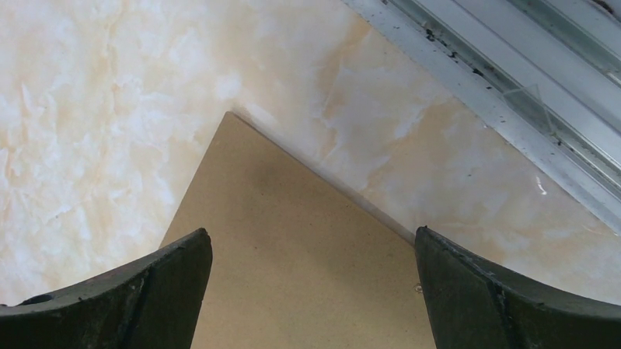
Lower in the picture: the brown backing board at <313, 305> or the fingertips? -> the brown backing board at <313, 305>
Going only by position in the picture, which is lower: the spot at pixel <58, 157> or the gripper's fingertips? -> the gripper's fingertips
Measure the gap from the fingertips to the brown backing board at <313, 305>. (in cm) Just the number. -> 5.0
